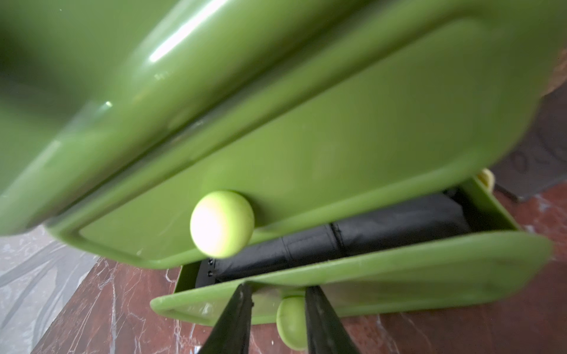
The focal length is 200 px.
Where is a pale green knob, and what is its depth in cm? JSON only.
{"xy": [221, 226], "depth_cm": 6.5}
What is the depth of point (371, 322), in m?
0.124
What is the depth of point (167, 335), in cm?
20.4
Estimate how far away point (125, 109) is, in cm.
4.7
